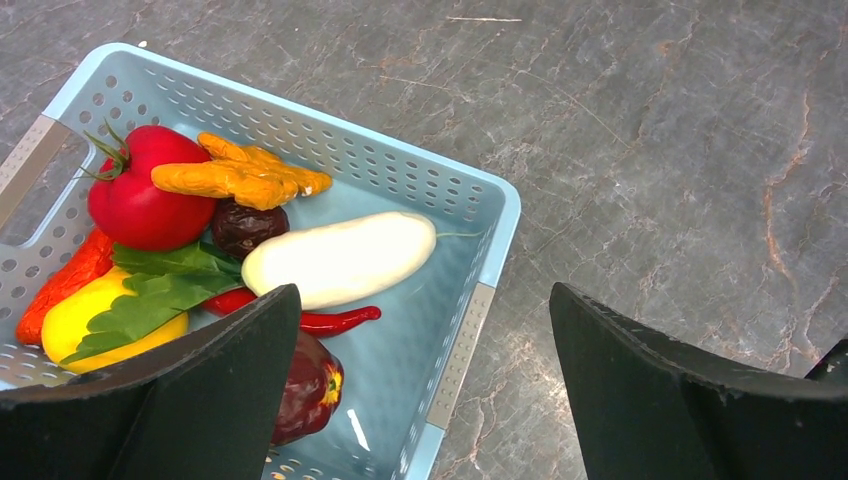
Carrying the orange carrot at pixel (89, 264) to the basket at pixel (404, 354) means a horizontal move to the right in the frame.
Measured against the red chili at pixel (322, 325), the orange carrot at pixel (89, 264) falls to the left in the image.
In this shot, the vertical image direction of the orange carrot at pixel (89, 264) with respect to the basket at pixel (404, 354) is up.
